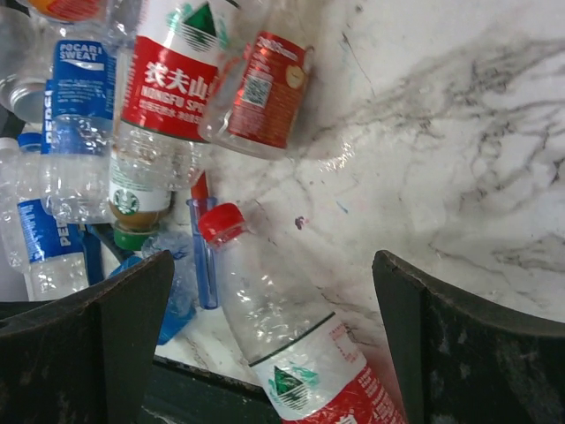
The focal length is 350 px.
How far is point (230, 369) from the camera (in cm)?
31.9
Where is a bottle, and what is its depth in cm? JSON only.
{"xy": [316, 379], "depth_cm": 19.6}
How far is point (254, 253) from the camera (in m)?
0.249
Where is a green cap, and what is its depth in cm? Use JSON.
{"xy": [128, 238], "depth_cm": 31.2}
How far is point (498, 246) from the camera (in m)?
0.175
